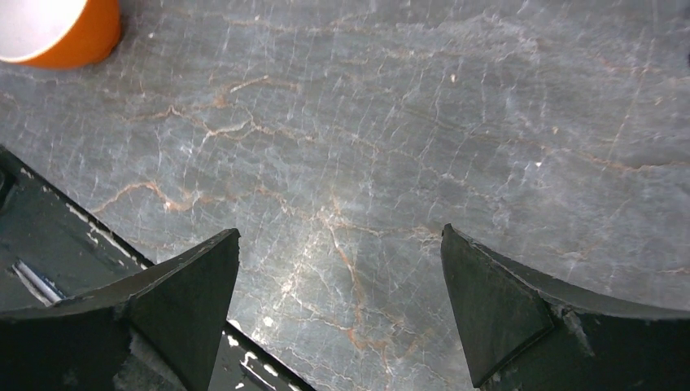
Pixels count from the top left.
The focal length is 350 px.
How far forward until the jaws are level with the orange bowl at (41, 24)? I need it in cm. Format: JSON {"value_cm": 23.8}
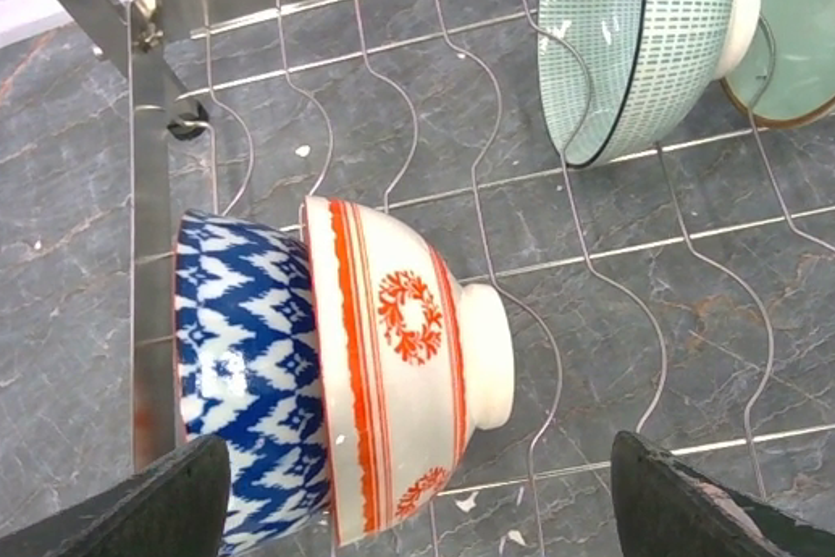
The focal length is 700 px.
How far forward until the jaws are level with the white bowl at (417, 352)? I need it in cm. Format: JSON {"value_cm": 3.7}
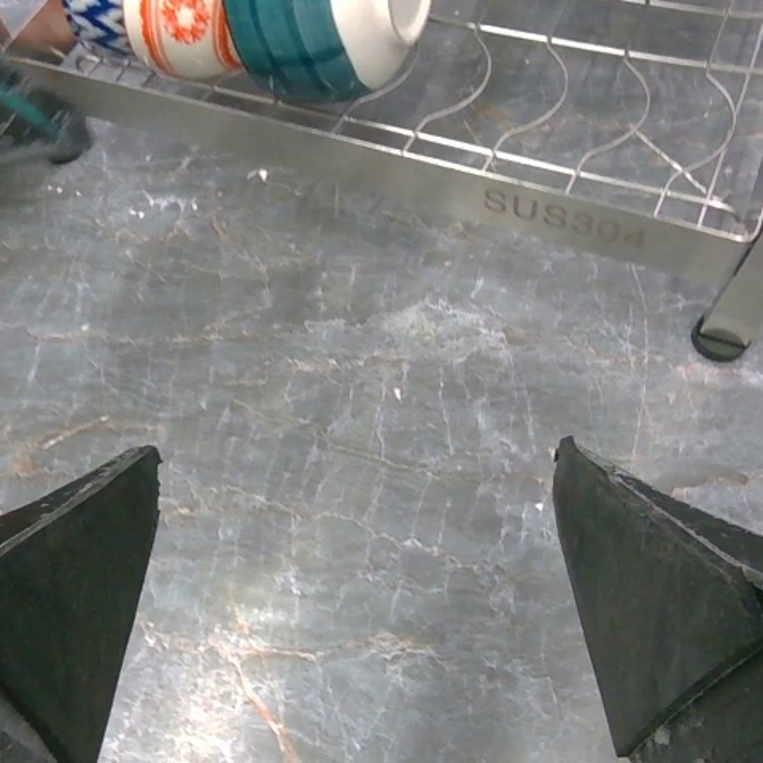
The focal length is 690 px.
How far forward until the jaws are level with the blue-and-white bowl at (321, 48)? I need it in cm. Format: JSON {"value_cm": 21.0}
